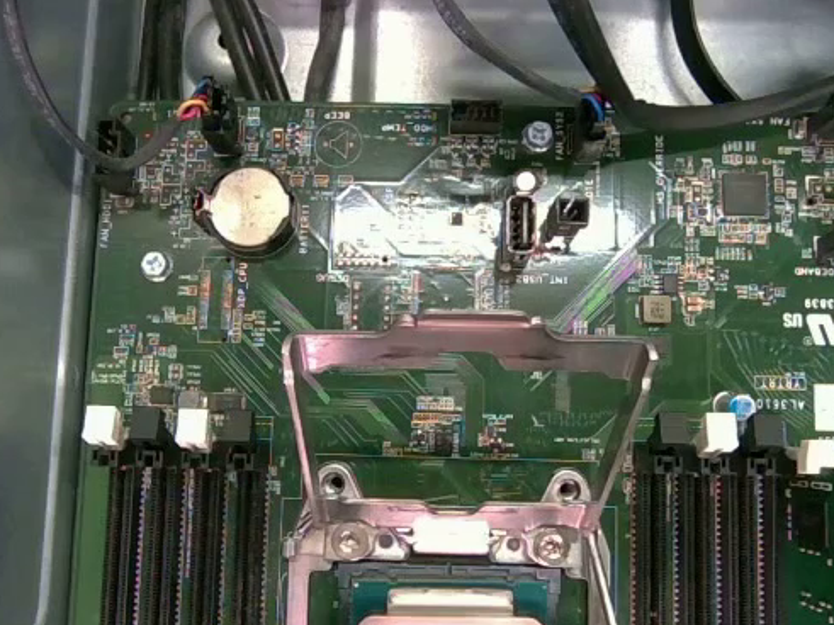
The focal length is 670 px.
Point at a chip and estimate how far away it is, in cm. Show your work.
Position in the image: (744, 191)
Edge pixels: (722, 195), (766, 195)
Size in the image = 766 − 722 = 44 px
Real size ≈ 1.1 cm
Distance from the camera = focal length × real size ÷ size in the image = 670 × 1.1 ÷ 44 = 16.8 cm
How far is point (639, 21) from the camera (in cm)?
18.6
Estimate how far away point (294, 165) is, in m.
0.17
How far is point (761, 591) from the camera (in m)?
0.15
